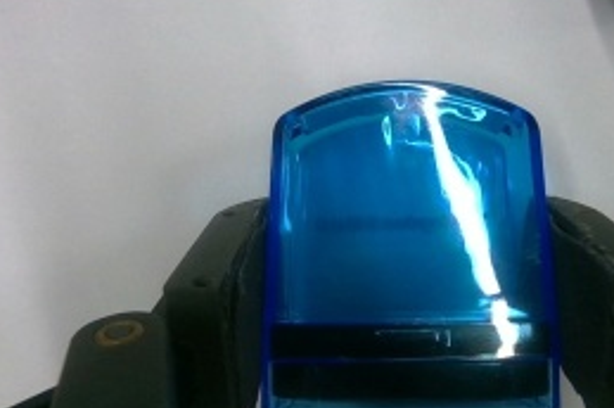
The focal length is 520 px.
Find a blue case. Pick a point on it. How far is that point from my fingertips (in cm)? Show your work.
Where the fingertips would meet: at (404, 278), depth ≈ 11.2 cm
Blue case: at (411, 316), depth ≈ 8.1 cm
Forward = object depth - fingertip depth = 8.1 - 11.2 = -3.1 cm
Right of the fingertips ≈ -0.1 cm
Down from the fingertips ≈ 0.4 cm
Straight-line distance = sqrt(forward^2 + right^2 + down^2) = sqrt((-3.1)^2 + (-0.1)^2 + 0.4^2) = 3.1 cm
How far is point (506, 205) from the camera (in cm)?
8.2
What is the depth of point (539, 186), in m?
0.083
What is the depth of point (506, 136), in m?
0.083
